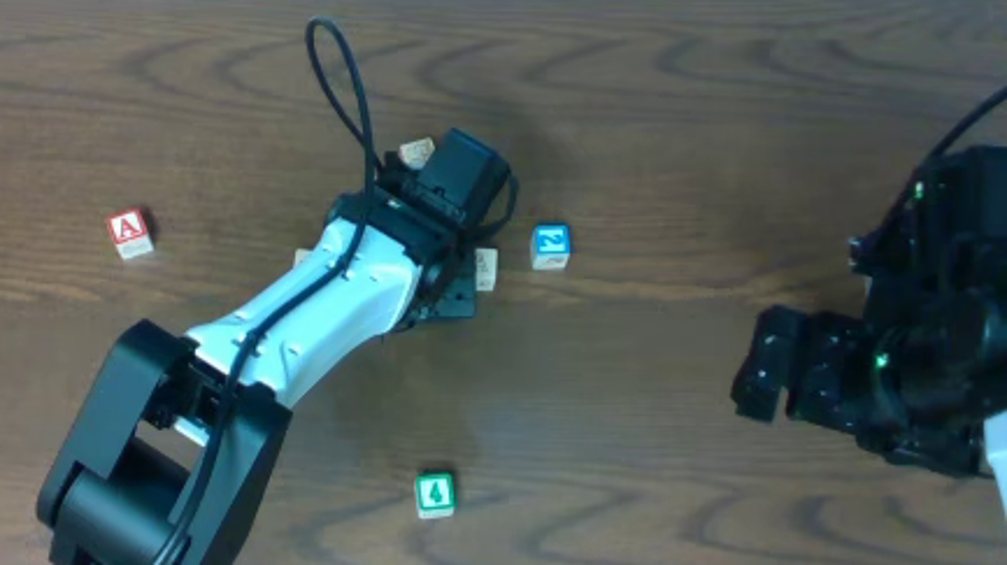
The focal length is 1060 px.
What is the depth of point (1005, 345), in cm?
43.4
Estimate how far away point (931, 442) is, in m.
0.60
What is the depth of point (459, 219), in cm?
72.8
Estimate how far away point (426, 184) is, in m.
0.73
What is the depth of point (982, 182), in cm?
49.5
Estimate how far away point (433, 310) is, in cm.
85.3
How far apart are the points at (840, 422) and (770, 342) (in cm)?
6.0
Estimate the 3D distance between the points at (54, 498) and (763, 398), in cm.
39.8
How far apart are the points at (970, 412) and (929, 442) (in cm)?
14.2
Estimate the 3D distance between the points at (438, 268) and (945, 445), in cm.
31.3
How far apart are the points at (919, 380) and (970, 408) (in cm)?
6.2
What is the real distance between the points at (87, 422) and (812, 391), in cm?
39.2
